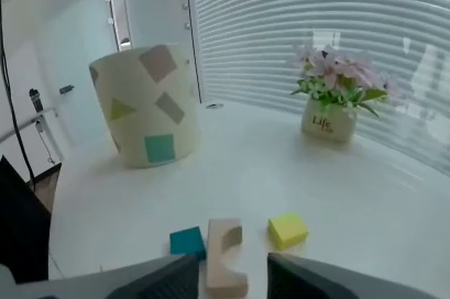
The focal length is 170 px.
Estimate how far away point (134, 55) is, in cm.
16.7
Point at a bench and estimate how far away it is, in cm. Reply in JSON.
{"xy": [387, 213], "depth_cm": 17.2}
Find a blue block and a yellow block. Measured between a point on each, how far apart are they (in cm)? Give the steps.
Blue block: pixel (187, 242), depth ≈ 14.2 cm
Yellow block: pixel (287, 231), depth ≈ 15.3 cm
Difference across the image ≈ 9.4 cm
Depth difference = 15.3 - 14.2 = 1.1 cm
Distance = sqrt(difference across the image^2 + depth difference^2) = sqrt(9.4^2 + 1.1^2) = 9.5 cm
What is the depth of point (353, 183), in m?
0.22
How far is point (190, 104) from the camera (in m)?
0.27
